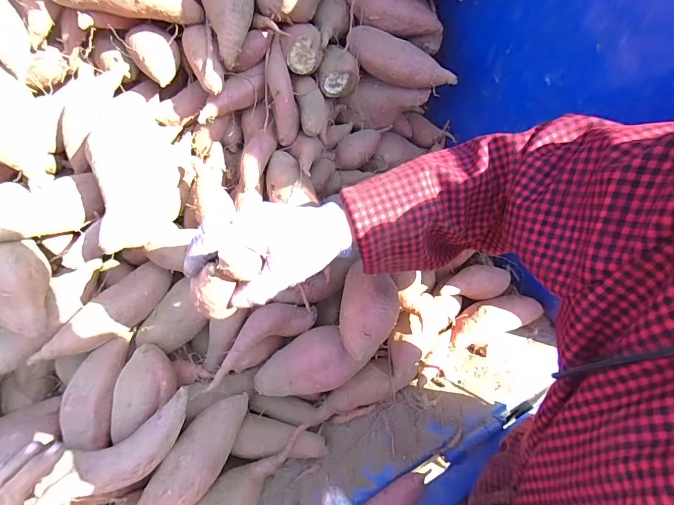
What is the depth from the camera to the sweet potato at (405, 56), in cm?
53.1
